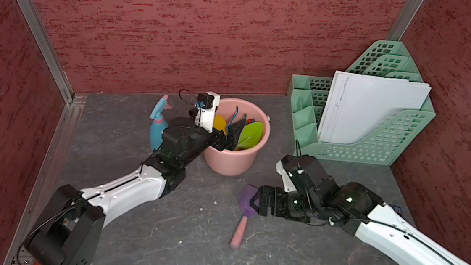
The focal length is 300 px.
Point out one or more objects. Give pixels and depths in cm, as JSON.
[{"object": "green plastic file organizer", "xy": [387, 136], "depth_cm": 92.8}, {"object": "white paper stack", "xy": [353, 101], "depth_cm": 92.8}]
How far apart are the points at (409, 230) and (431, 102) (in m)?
0.545
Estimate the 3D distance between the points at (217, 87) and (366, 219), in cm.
82.3
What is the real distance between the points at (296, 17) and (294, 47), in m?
0.118
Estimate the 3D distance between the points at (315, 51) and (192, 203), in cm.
69.3
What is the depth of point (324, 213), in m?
0.545
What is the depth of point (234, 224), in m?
0.902
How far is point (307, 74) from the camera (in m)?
1.197
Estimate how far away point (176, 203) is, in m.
0.946
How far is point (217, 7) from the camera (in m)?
0.970
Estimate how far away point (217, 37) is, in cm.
105.4
